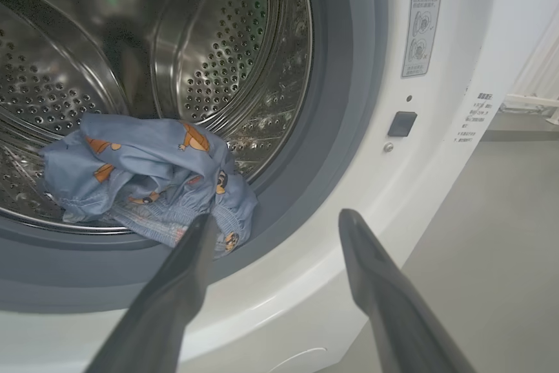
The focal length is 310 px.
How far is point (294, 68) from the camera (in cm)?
49.7
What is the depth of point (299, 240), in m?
0.299
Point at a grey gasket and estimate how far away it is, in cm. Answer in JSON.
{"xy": [351, 66], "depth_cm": 20.9}
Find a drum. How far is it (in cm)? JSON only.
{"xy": [2, 53], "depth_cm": 40.5}
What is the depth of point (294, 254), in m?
0.307
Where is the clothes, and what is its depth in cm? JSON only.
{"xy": [145, 176], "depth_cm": 27.3}
